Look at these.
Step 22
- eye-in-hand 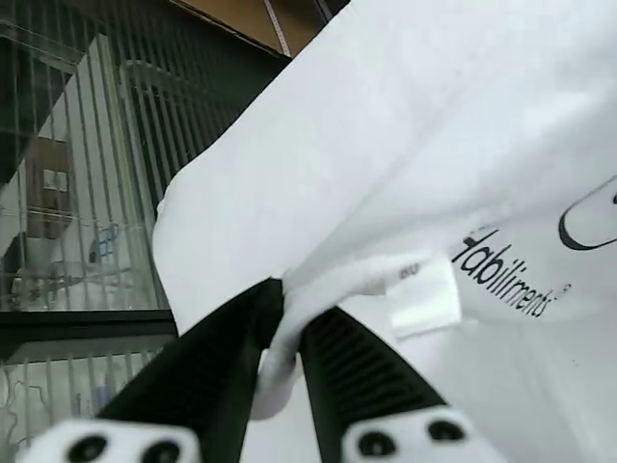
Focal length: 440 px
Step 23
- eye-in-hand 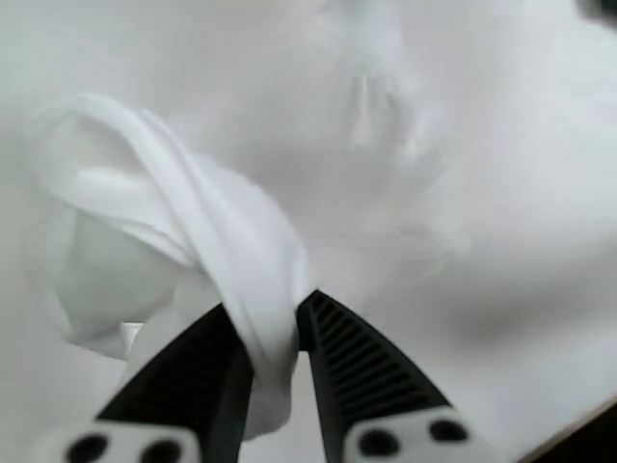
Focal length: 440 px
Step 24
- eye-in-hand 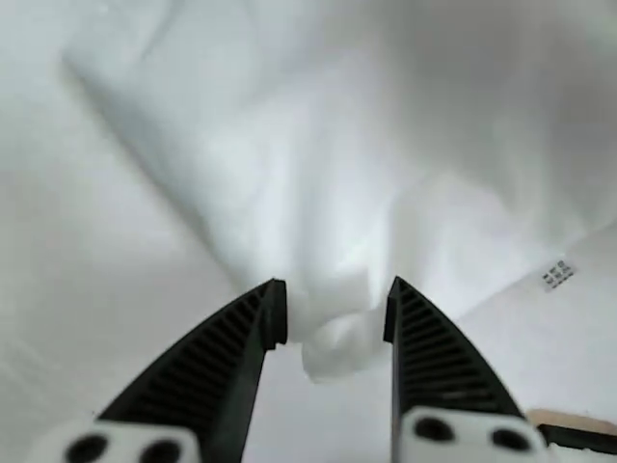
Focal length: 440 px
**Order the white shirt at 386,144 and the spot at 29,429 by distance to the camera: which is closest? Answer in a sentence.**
Comparing the white shirt at 386,144 and the spot at 29,429, the smaller distance from the camera belongs to the white shirt at 386,144.

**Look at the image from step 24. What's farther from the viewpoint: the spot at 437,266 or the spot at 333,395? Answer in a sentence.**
From the camera's viewpoint, the farther of the spot at 437,266 and the spot at 333,395 is the spot at 333,395.

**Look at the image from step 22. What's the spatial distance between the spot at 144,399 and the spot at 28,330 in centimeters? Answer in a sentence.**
In the real scene, the spot at 144,399 and the spot at 28,330 are separated by 45.3 cm, point to point.

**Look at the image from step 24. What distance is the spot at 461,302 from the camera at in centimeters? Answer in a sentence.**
Seen from the camera, the spot at 461,302 lies at a depth of 17.2 cm.

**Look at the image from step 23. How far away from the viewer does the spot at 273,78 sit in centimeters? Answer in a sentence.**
The spot at 273,78 has a depth from the camera of 16.4 cm.

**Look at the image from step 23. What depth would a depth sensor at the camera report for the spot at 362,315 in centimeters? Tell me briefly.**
The camera depth at the spot at 362,315 is 21.6 cm.

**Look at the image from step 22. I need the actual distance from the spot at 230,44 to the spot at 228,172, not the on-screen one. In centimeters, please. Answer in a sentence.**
The spot at 230,44 and the spot at 228,172 sit about 51.7 cm from each other.

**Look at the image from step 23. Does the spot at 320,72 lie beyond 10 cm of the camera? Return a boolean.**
True

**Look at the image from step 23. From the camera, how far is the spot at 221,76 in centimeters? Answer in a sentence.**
In camera coordinates, the spot at 221,76 has a depth of 16.4 cm.

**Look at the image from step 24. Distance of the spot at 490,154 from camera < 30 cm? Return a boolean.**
True

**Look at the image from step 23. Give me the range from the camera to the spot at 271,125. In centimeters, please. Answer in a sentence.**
The z-distance from the camera to the spot at 271,125 is 17.2 cm.

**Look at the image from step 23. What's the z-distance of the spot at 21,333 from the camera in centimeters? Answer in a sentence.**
Along the camera's viewing axis, the spot at 21,333 is 22.6 cm out.

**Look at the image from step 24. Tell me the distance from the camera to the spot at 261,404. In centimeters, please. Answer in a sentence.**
The camera sees the spot at 261,404 at a depth of 19.7 cm.

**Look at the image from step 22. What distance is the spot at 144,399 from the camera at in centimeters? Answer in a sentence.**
The estimated depth of the spot at 144,399 from the camera is 8.4 cm.

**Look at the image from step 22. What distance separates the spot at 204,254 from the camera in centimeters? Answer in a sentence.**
The photo places the spot at 204,254 at a depth of 51.6 cm.

